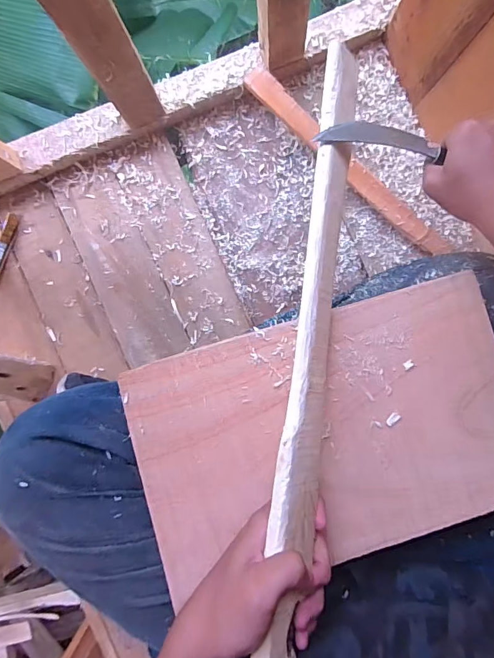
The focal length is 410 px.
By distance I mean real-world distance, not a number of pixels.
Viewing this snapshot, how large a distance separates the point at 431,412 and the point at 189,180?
42.7 centimetres

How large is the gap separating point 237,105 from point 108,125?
18.0 centimetres

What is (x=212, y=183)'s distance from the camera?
1.878ft

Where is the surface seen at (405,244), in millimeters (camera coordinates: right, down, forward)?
(223, -121, 562)

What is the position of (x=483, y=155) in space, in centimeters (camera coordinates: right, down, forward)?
(19.3, -14.3, 31.5)

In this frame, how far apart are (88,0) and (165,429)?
366mm

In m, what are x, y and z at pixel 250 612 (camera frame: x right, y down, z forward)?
(0.003, 0.171, 0.278)

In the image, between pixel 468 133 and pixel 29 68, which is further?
pixel 29 68

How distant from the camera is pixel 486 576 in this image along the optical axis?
393mm

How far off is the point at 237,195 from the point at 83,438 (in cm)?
37.1

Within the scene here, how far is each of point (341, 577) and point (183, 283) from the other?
1.271 feet

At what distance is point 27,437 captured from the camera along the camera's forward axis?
0.364 meters

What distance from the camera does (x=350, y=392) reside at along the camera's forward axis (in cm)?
36.6

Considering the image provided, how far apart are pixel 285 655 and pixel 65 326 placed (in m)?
0.468

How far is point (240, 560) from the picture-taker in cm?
30.5

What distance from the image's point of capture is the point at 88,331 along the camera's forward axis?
604mm

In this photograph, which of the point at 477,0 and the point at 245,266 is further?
the point at 245,266

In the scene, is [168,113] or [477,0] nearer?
[477,0]

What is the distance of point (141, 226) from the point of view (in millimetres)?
579

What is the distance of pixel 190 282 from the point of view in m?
0.587

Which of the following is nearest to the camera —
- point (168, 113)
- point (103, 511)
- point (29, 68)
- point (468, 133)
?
point (468, 133)

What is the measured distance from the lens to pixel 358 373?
14.36 inches

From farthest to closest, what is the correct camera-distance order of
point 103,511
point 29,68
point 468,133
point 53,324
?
point 29,68
point 53,324
point 103,511
point 468,133
